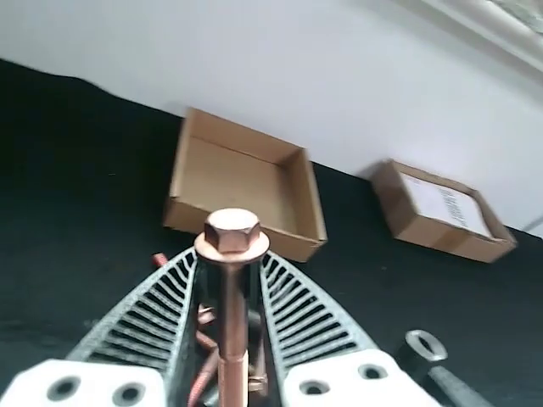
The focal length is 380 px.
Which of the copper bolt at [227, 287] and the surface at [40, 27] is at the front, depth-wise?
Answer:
The copper bolt at [227, 287]
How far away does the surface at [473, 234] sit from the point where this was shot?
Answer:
61.5 centimeters
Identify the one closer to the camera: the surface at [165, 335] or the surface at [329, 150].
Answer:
The surface at [165, 335]
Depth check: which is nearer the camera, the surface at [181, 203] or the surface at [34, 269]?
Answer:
The surface at [34, 269]
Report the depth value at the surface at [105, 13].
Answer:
53.4 centimeters
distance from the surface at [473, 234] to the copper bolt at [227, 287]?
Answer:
59.8 centimeters
